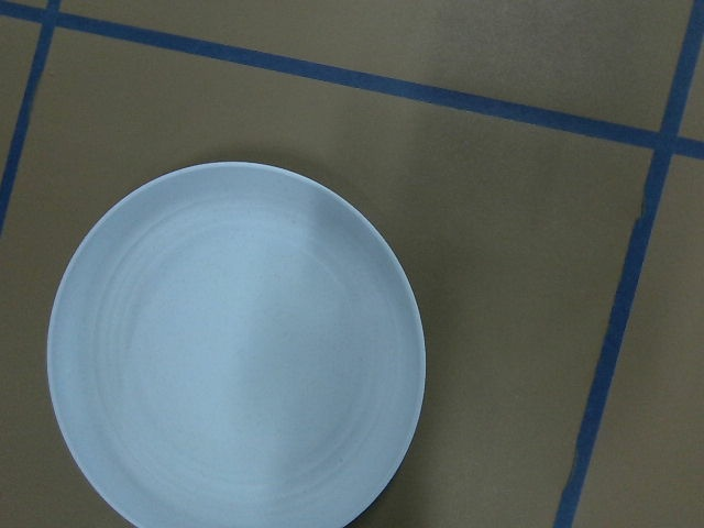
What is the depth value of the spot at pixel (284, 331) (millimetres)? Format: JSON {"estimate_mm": 312}
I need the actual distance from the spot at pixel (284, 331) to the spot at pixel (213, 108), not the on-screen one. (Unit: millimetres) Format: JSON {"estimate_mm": 149}
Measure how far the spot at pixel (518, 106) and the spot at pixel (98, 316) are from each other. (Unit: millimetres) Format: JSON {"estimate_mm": 285}
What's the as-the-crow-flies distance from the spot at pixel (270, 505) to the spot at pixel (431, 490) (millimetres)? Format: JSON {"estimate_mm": 97}
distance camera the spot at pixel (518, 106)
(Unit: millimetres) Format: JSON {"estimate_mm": 300}
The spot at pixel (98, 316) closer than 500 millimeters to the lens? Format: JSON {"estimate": true}
